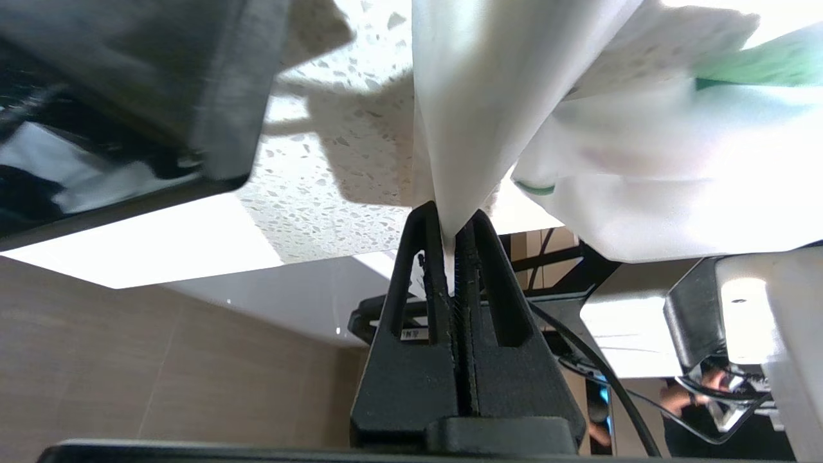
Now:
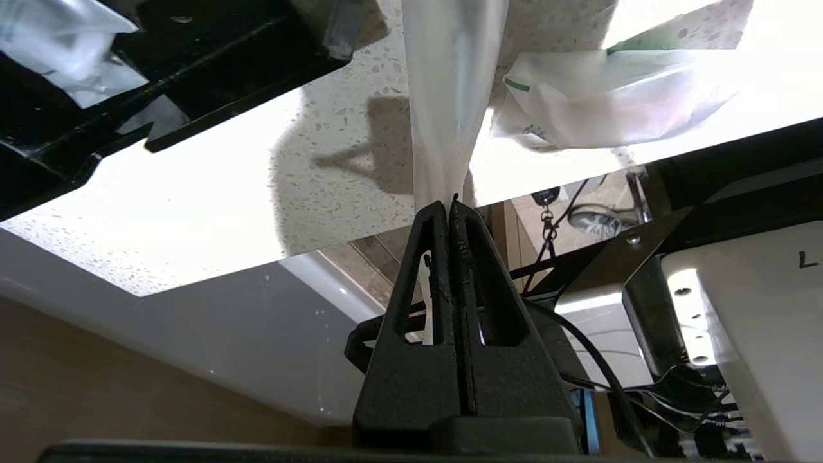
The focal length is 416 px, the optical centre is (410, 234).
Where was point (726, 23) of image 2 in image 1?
out of view
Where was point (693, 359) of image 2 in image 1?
[733, 356]
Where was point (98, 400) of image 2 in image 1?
[124, 331]
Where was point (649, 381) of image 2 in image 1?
[678, 372]
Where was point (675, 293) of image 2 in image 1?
[730, 300]
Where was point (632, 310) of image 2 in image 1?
[672, 313]
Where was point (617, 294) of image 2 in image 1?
[658, 299]
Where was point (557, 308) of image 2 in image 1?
[583, 308]
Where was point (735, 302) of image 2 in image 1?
[812, 332]
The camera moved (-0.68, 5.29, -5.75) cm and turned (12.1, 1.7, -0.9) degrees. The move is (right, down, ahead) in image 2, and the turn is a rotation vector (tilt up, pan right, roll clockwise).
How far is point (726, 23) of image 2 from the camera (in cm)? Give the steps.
Match in image 1: out of view, so can't triangulate
Estimated depth: about 15.0 cm
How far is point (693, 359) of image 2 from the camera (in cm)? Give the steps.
Match in image 1: (733, 356)
Lens distortion: small
With the camera's turn undone = (733, 356) rotated by (-12.1, -1.7, 0.9) degrees = (739, 461)
Disparity in y = 461 - 359 = 102 px
Pixels from centre = 461 - 234 = 227 px
Depth = (focal length * move down - pixels from centre * move ahead) / disparity = (416 * 5.29 - 227 * (-5.75)) / 102 = (2200.64 - (-1305.25)) / 102 = 3505.89 / 102 = 34.4 cm
